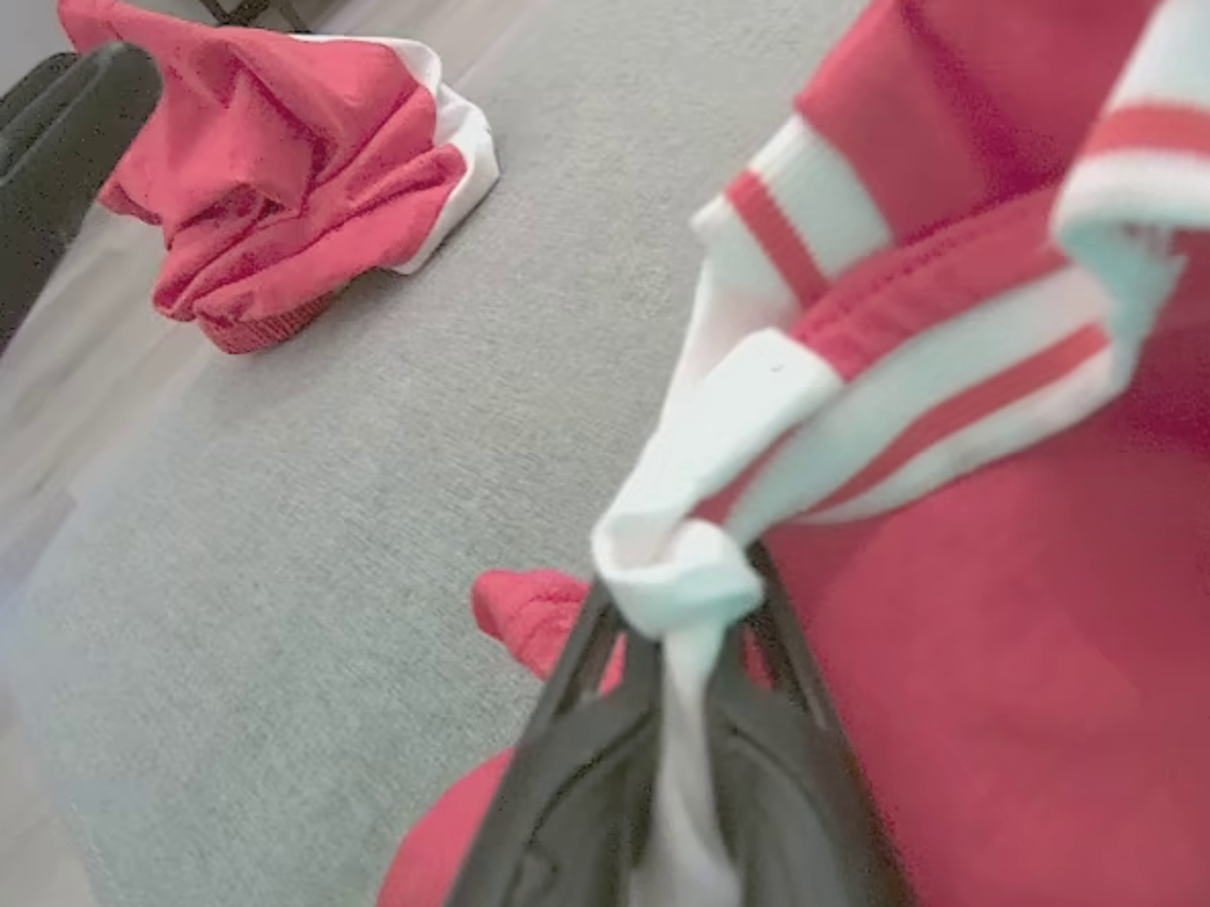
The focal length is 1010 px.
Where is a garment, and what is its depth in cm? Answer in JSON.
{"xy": [312, 160], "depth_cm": 36.6}
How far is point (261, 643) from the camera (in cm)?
30.3
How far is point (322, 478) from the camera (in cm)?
33.0
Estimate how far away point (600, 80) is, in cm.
40.0
